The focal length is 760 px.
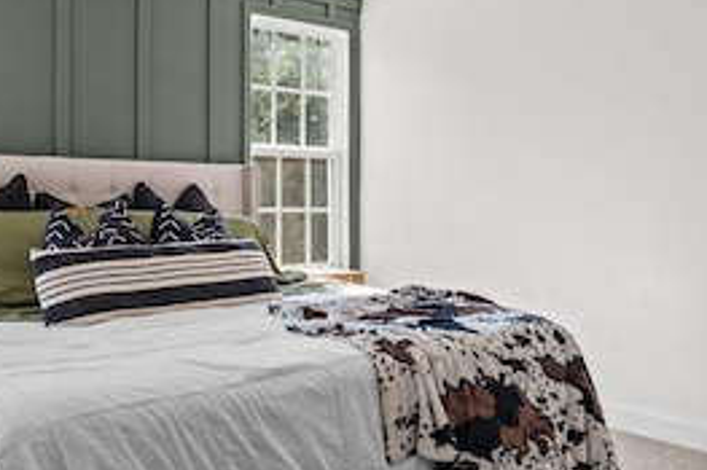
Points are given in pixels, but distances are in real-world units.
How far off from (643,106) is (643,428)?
1.55 metres

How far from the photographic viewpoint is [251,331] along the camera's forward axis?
7.61 ft

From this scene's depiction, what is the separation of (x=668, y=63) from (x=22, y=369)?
3.17m

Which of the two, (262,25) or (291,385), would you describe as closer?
(291,385)

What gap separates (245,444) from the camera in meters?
1.71

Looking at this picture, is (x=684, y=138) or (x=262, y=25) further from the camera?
(x=262, y=25)

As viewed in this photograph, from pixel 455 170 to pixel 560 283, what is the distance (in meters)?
0.93

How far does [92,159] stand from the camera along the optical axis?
370cm

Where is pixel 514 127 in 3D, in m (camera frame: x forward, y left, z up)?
(4.29, -0.87, 0.61)

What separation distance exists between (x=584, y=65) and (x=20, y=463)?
3.41 meters

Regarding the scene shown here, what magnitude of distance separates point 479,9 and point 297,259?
1.93m

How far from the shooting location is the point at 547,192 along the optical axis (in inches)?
164

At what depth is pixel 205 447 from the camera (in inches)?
65.0

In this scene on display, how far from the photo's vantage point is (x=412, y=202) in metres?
4.89

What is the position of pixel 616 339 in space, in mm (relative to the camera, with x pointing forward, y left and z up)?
(3929, -1280, -507)

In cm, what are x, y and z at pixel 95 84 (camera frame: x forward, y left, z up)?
(380, 136, 79)

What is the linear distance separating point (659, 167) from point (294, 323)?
2192 mm

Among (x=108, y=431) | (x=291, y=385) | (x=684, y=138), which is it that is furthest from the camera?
(x=684, y=138)

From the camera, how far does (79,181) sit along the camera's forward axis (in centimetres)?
356

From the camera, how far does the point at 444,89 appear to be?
4.63 meters

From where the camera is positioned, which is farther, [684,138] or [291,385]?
[684,138]

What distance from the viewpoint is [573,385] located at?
2.54m

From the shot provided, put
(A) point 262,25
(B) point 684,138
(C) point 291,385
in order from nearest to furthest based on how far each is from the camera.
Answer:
1. (C) point 291,385
2. (B) point 684,138
3. (A) point 262,25
